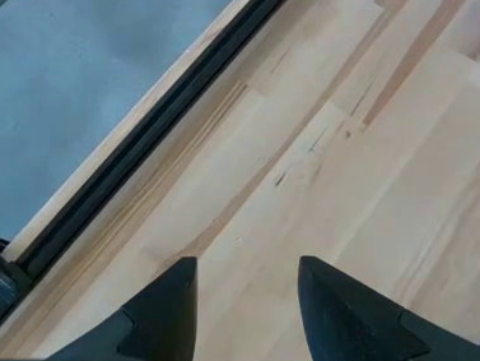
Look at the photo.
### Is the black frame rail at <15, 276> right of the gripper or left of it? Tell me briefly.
The black frame rail at <15, 276>? left.

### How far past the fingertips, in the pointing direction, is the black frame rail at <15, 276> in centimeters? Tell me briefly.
Roughly 19.0 centimeters ahead of the tips.

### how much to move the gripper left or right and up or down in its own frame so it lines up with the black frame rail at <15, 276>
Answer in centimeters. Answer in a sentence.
Go 16.9 centimeters left and 10.9 centimeters down.

